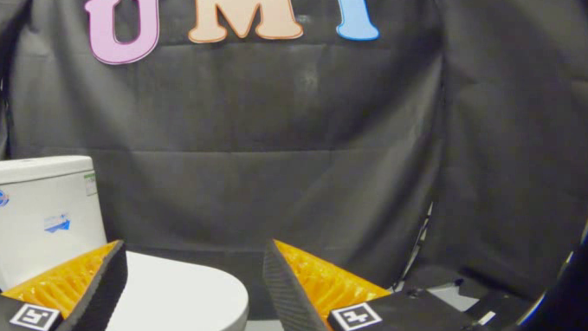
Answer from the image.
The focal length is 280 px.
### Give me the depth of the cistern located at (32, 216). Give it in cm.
I'd estimate 40.3 cm.

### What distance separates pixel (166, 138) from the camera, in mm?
About 785 mm.

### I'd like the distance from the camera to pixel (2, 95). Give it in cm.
54.2 cm or so.

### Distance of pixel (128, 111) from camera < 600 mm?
nope

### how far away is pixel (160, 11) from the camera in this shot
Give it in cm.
Around 67.3 cm.

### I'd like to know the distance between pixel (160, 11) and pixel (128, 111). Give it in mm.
382 mm

